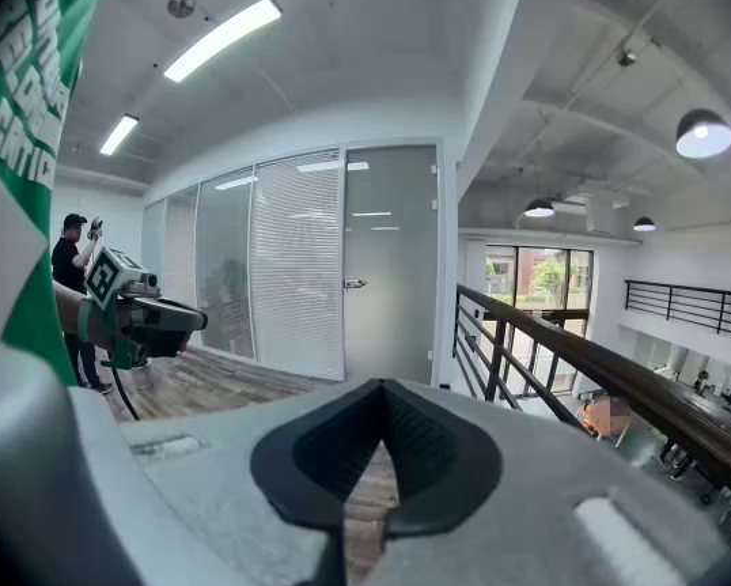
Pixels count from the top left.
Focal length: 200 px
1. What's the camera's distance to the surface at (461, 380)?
1.62 m
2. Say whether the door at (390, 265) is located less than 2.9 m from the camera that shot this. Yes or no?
yes
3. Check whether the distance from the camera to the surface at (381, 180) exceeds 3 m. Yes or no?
no
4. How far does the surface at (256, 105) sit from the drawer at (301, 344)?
not found
